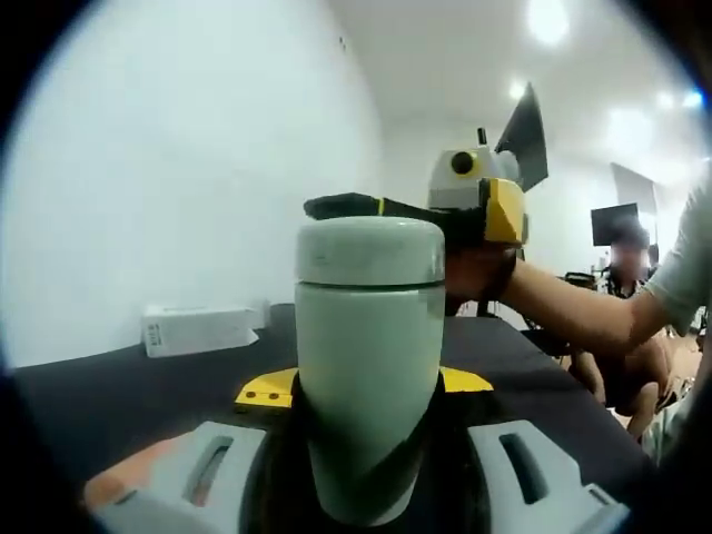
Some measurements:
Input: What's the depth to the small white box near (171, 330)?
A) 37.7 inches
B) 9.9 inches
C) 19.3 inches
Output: B) 9.9 inches
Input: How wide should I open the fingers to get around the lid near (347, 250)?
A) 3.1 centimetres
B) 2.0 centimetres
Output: B) 2.0 centimetres
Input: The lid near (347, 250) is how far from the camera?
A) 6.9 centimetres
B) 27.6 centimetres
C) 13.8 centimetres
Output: A) 6.9 centimetres
